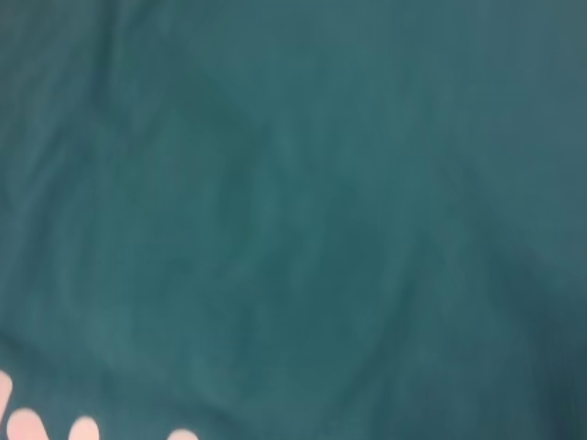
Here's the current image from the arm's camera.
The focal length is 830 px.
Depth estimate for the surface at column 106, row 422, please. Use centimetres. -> 28.1 cm
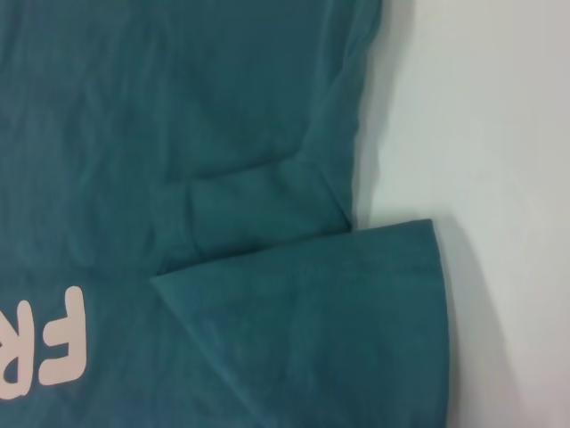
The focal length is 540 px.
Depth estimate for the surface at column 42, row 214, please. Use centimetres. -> 30.9 cm
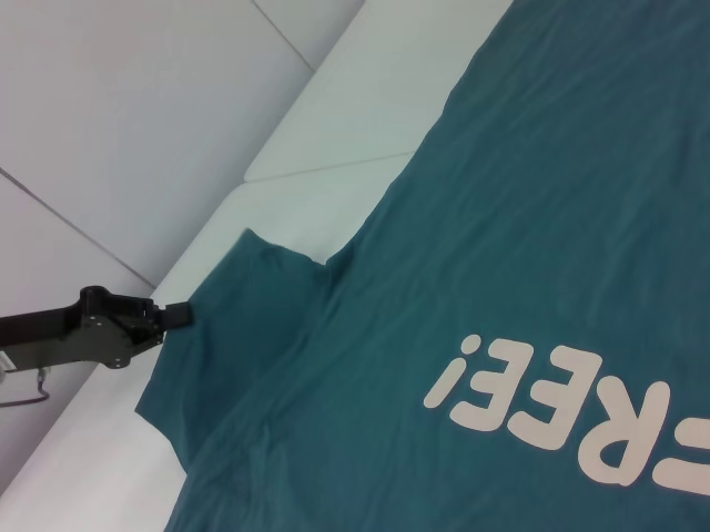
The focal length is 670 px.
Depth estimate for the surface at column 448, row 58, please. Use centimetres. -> 68.8 cm
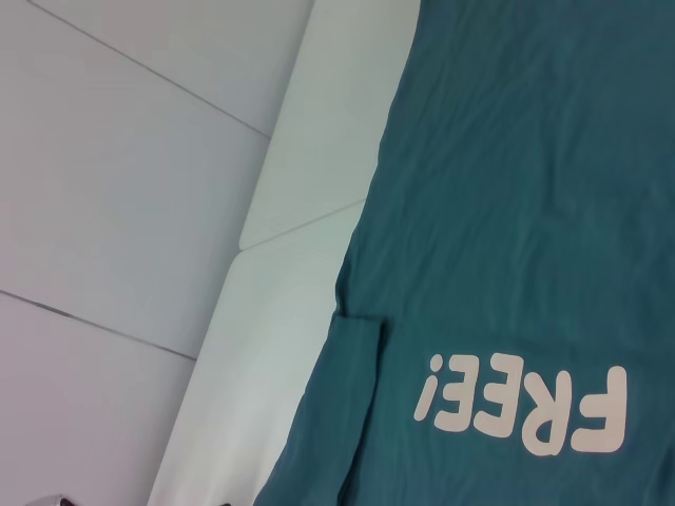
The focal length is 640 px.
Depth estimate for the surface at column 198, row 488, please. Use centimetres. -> 75.7 cm
